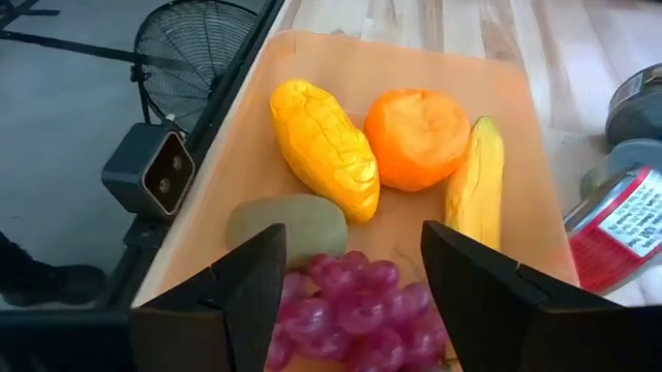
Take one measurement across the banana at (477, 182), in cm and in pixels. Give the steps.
Physical span ~ 3.3 cm
Endpoints: (448, 181), (502, 183)
Span in pixels = sqrt((502 - 448)**2 + (183 - 181)**2) = 54 px
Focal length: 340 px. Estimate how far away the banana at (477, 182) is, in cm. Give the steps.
Distance from the camera = focal length * physical span / span in pixels = 340 * 3.3 / 54 = 20.8 cm
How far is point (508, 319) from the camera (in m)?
0.064
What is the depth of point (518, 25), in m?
0.401
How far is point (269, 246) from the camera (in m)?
0.085
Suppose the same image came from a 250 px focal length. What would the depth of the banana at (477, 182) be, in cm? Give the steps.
Distance from the camera = focal length * physical span / span in pixels = 250 * 3.3 / 54 = 15.3 cm
